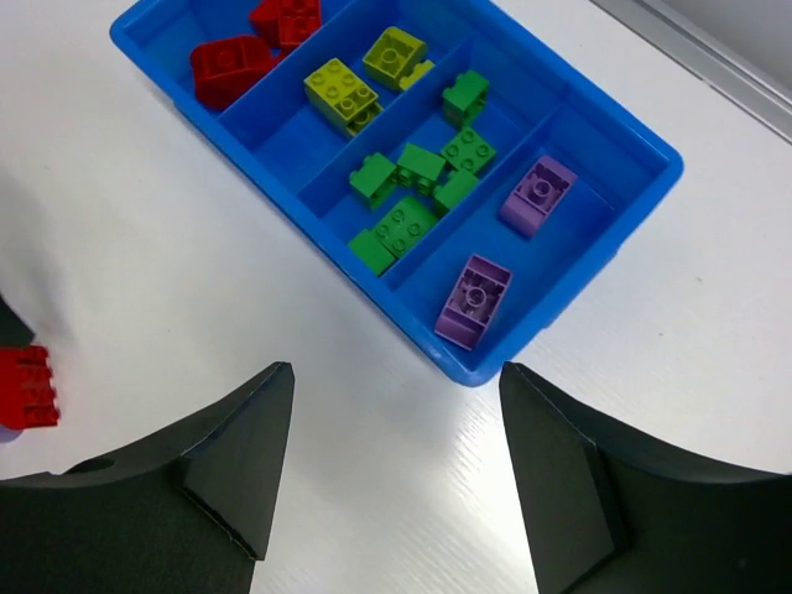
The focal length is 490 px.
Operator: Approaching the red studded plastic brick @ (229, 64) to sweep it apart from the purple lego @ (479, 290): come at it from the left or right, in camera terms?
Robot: right
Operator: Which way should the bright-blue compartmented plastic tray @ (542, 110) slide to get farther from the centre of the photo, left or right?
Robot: right
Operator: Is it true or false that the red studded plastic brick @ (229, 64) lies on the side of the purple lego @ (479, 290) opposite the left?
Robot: false
